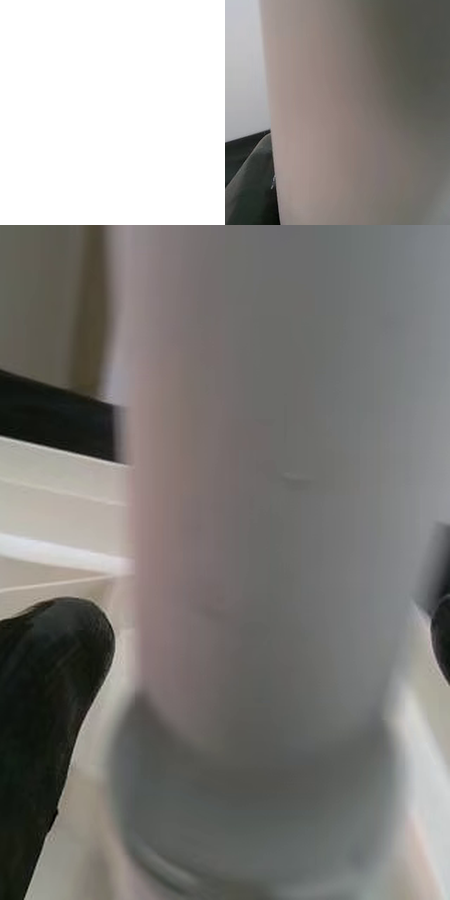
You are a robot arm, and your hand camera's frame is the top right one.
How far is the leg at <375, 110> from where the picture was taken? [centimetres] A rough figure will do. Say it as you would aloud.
five centimetres
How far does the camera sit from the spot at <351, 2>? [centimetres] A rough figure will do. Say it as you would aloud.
four centimetres
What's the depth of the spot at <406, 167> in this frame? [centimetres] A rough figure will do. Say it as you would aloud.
six centimetres
